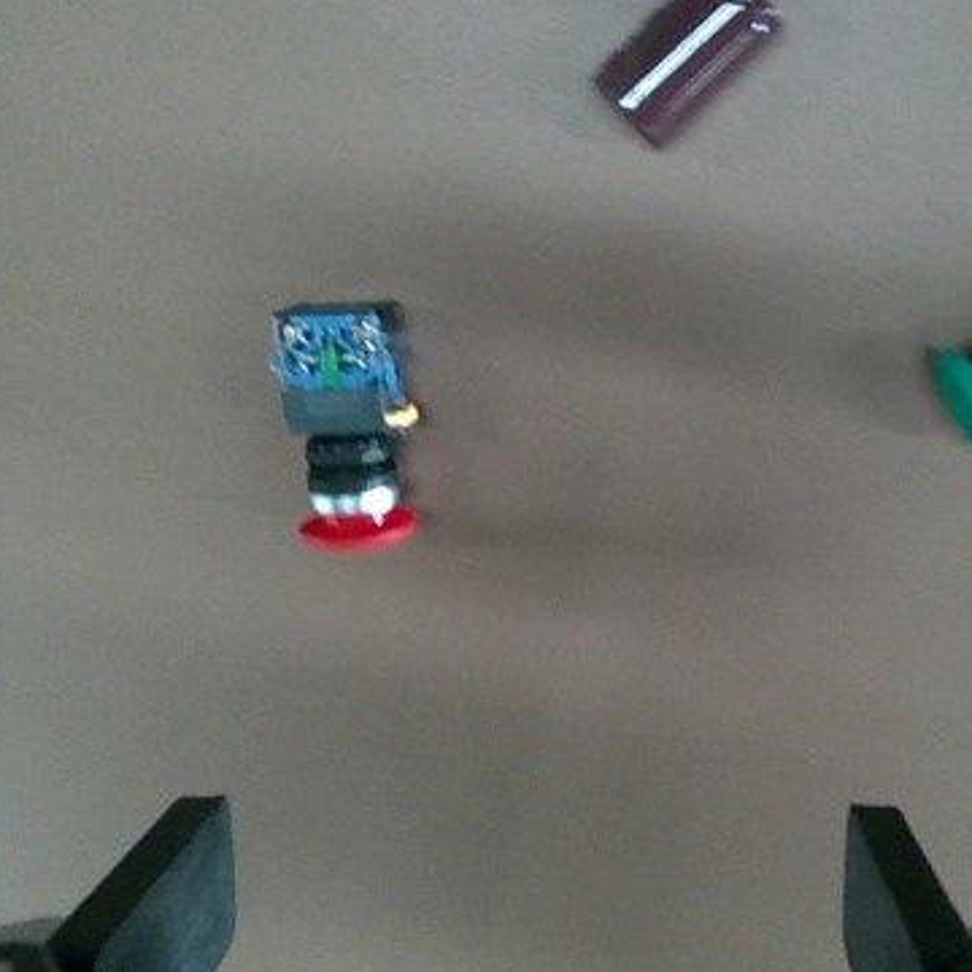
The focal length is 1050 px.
What would it take, sideways and vertically, for the arm to point at the small purple block? -> Just 4.2 centimetres right and 16.5 centimetres up.
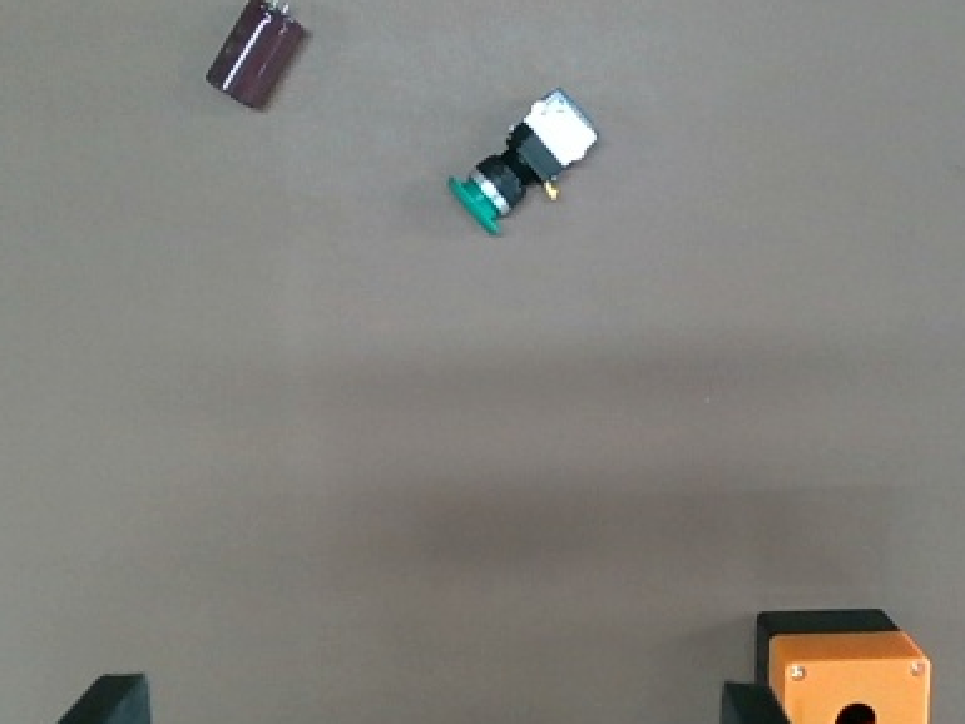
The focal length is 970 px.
What would it take, sideways and vertically, for the arm to point at the small dark cylinder? -> Just 12.1 centimetres left and 16.5 centimetres up.
